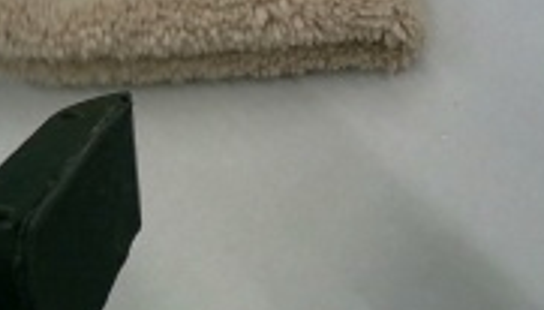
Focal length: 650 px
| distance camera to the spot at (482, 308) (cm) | 14.2 |
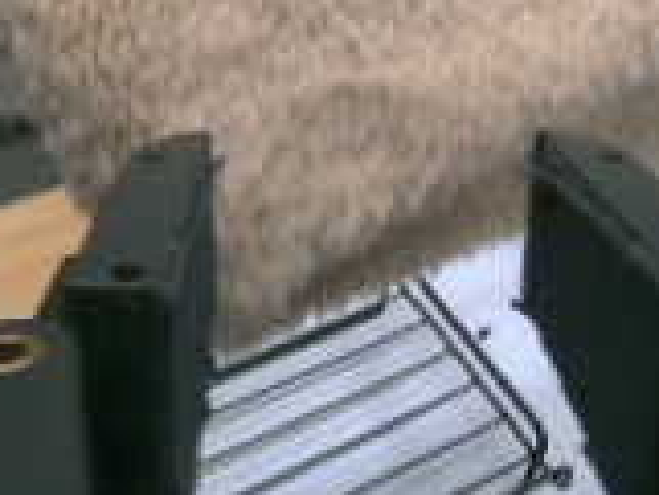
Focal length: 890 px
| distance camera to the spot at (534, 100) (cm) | 14.1 |
